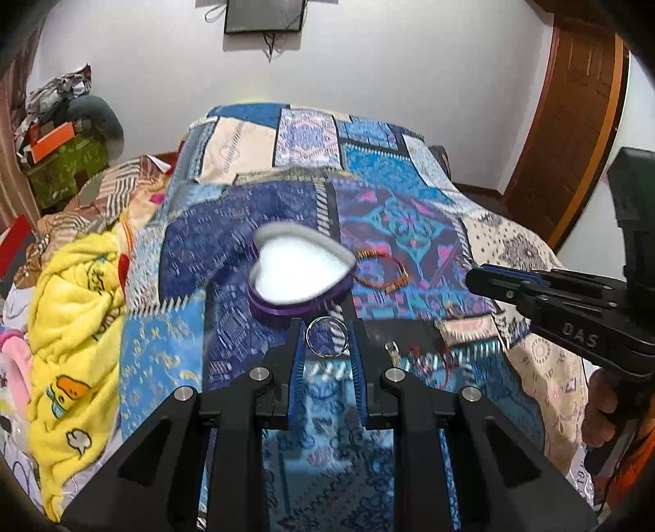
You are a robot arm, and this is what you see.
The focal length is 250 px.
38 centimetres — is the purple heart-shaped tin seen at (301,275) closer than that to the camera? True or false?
True.

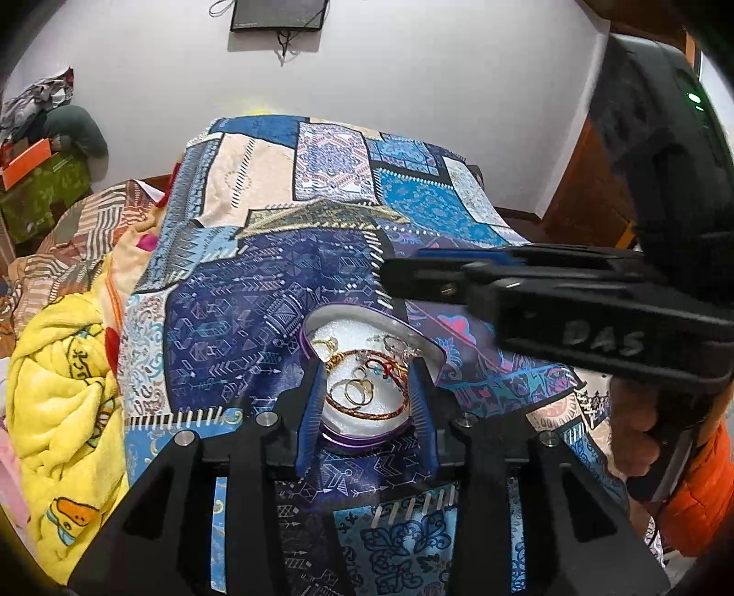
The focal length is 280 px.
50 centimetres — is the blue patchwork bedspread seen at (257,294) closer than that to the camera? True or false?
True.

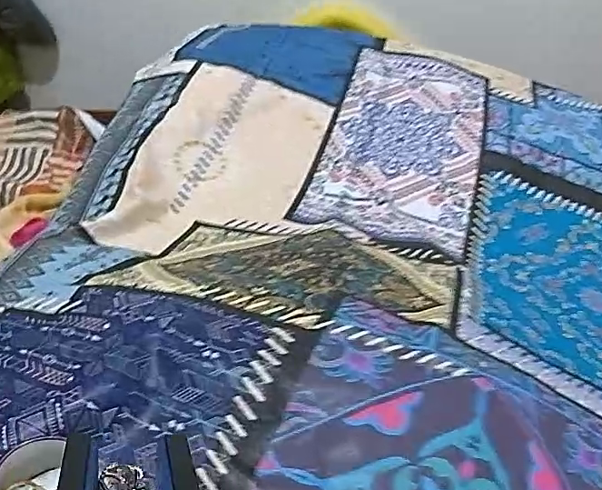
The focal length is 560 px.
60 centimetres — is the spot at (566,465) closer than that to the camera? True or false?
True.

